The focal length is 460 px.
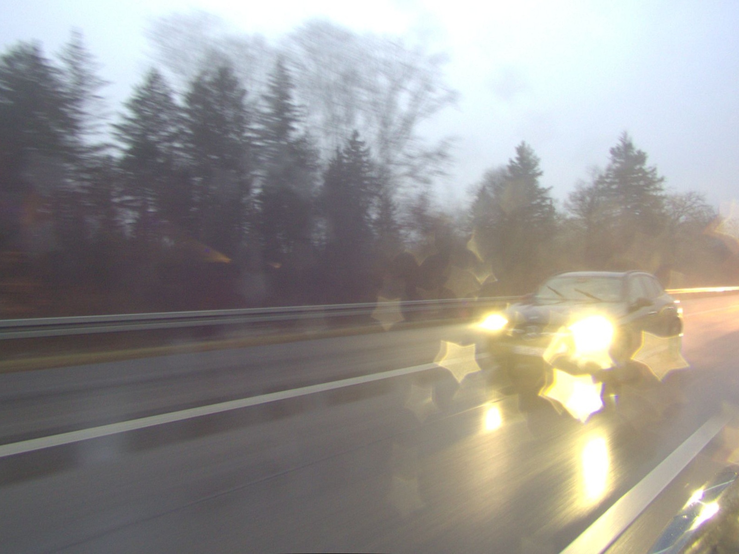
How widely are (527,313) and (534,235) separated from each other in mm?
26657

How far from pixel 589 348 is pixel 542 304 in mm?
852

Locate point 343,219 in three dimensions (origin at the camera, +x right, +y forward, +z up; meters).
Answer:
(-2.32, 40.39, 4.86)

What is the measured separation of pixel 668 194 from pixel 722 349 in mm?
82158

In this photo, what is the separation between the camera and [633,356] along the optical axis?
7037 millimetres

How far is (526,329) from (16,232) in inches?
1219

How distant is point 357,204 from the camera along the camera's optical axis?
43170 millimetres

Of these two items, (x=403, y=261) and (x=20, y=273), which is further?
(x=20, y=273)

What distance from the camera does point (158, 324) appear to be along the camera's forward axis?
28.5ft

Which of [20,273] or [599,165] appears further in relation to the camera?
[599,165]

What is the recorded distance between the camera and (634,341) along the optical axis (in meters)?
6.99

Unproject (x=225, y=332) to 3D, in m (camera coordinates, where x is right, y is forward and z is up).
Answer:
(-4.49, 13.98, -1.65)

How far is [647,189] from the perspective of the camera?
7909 cm

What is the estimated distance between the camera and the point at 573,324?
22.0 ft

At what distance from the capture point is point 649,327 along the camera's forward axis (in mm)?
8585

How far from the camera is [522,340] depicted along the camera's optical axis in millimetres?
7098

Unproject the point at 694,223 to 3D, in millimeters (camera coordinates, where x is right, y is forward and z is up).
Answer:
(56426, 84324, 9049)

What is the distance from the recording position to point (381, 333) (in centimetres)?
1218

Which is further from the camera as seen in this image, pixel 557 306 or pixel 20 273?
pixel 20 273

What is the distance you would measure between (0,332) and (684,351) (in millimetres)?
11825

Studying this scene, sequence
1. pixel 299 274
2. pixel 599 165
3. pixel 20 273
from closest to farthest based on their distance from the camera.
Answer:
pixel 20 273 < pixel 299 274 < pixel 599 165

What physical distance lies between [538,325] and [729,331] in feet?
30.5

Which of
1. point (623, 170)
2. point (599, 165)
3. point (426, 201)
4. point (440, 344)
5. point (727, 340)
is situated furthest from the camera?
point (623, 170)
